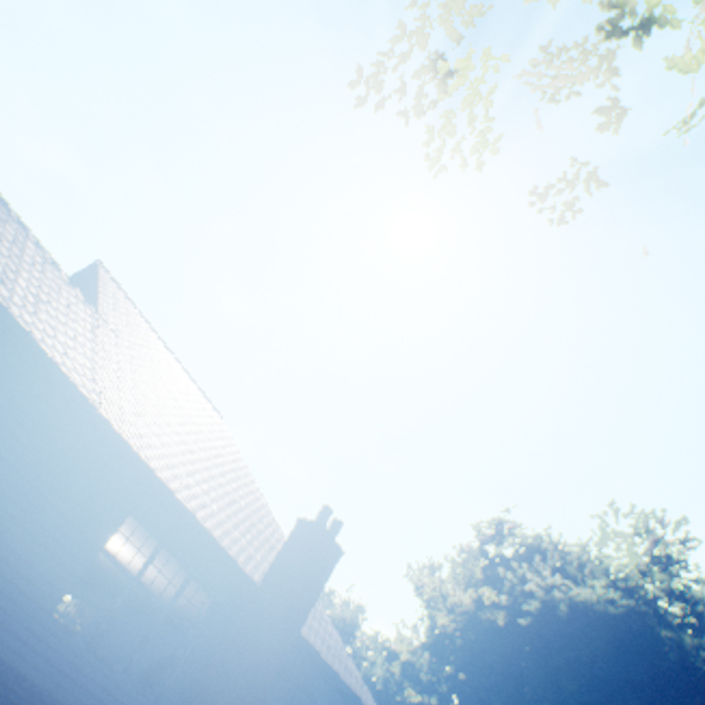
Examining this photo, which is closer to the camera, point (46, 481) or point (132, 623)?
point (46, 481)

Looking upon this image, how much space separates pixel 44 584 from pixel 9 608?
0.58 m

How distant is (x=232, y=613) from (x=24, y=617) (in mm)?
4178

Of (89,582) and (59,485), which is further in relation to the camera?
(89,582)

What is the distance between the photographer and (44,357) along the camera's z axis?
9.25 m

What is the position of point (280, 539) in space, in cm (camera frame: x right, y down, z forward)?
(-189, 463, 1695)

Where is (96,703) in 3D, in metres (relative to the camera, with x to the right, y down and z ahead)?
(-4.08, 5.56, 10.42)

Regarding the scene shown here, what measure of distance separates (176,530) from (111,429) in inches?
99.4

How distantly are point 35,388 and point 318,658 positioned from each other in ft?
26.7

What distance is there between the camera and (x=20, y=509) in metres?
9.41

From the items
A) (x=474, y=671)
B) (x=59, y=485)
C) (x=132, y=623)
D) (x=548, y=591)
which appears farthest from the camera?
(x=474, y=671)

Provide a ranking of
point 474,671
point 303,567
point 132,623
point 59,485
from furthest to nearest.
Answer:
point 474,671 → point 132,623 → point 303,567 → point 59,485

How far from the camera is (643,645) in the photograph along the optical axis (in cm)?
4108

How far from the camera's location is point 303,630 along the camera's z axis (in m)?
14.1

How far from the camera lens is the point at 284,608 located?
12.9 m

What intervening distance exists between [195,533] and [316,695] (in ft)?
17.9

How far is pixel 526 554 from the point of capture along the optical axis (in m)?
51.6

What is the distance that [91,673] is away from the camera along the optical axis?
34.0 feet

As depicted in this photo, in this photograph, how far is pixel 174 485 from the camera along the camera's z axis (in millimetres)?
11458

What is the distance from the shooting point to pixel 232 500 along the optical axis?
14691 millimetres

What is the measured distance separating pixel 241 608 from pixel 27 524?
4.84 m

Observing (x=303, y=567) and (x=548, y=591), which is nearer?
(x=303, y=567)

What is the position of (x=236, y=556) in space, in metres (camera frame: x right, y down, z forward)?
(-2.20, 3.78, 12.56)
